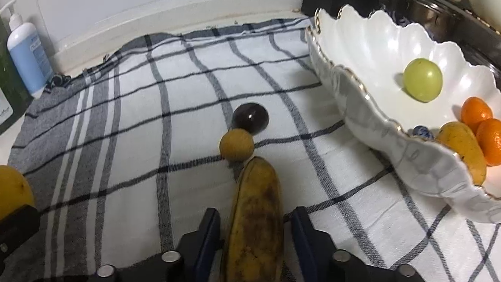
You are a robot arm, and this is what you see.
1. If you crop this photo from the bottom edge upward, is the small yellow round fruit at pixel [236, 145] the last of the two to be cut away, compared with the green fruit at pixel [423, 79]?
no
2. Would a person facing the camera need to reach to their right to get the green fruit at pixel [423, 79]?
no
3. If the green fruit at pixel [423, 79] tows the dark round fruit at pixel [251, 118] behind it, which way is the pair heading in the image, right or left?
right
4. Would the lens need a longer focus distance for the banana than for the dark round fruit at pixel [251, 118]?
no
